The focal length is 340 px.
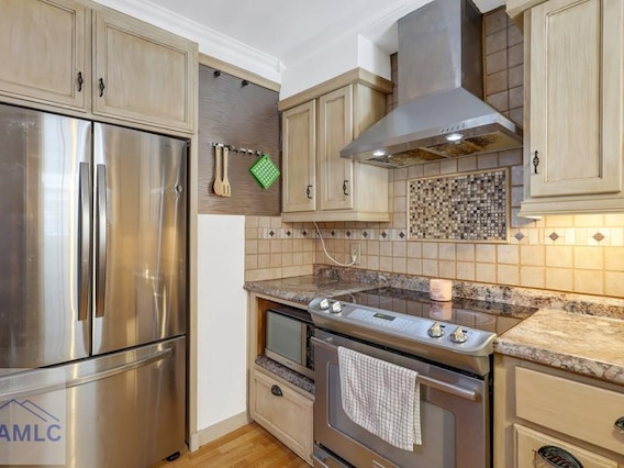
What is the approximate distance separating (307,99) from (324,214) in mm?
771

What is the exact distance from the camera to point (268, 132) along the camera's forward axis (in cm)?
242

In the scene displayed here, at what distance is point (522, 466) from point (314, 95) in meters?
2.07

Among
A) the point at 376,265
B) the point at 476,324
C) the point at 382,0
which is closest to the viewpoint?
the point at 476,324

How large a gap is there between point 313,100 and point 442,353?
1.70 m

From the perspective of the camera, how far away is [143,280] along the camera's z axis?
1769 mm

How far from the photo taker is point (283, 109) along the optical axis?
7.90 ft

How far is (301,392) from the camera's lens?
6.12ft

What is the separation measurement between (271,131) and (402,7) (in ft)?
3.63

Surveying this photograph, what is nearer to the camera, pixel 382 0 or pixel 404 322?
pixel 404 322

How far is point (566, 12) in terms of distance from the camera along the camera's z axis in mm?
1219

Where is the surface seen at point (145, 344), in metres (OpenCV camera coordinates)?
(-0.87, 0.58, 1.79)

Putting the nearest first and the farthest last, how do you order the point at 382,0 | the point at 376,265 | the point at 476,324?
the point at 476,324
the point at 382,0
the point at 376,265

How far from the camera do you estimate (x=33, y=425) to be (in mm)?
1469

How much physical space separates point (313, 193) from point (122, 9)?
1387 mm

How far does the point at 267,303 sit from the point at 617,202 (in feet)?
6.17

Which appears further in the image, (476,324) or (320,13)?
(320,13)

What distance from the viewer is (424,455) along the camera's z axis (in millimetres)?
1306

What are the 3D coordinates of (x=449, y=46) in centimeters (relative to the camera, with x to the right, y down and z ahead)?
(67, -91, 164)

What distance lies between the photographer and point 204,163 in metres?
2.10

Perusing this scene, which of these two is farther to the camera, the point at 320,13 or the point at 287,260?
the point at 287,260

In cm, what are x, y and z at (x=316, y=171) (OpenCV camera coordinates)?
(3, -40, 220)

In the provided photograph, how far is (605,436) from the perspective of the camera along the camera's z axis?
36.7 inches
